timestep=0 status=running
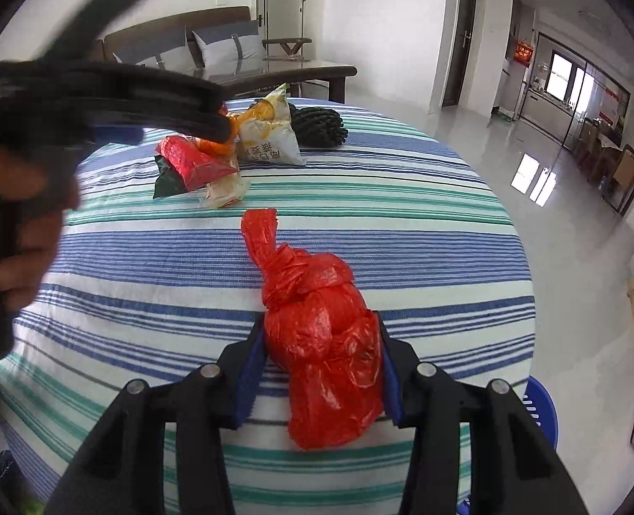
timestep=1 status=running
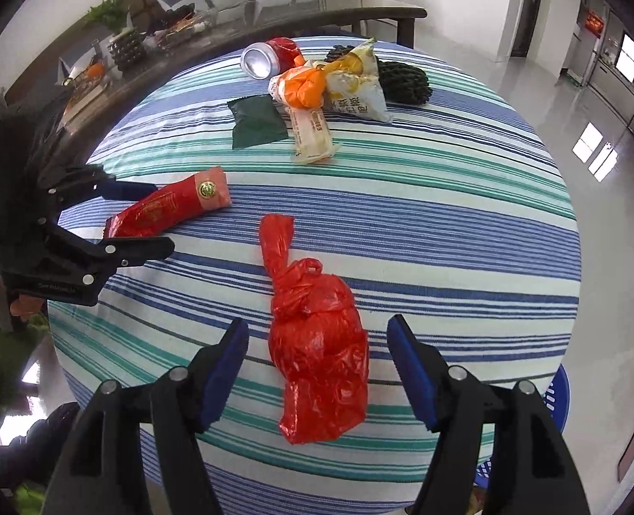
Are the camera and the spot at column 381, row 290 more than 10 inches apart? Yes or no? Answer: No.
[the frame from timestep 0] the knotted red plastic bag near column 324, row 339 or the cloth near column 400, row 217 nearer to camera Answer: The knotted red plastic bag.
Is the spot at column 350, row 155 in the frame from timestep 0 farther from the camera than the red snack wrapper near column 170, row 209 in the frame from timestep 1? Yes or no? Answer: Yes.
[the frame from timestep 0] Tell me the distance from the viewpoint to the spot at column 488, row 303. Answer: 5.7 inches.
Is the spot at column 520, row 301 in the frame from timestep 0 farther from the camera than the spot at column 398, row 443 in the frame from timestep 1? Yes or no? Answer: Yes.
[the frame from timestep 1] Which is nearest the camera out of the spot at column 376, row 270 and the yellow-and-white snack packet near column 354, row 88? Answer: The spot at column 376, row 270.
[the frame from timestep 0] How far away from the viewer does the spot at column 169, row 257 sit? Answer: 6.3 inches.
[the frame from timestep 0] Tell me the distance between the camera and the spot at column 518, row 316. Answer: 5.4 inches.
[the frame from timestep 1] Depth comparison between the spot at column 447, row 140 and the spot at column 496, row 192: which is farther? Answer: The spot at column 447, row 140.
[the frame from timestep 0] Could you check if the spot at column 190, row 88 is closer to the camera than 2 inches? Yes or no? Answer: No.
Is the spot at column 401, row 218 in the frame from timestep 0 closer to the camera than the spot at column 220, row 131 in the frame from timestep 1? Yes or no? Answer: Yes.
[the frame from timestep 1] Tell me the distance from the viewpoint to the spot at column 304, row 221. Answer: 6.9 inches.
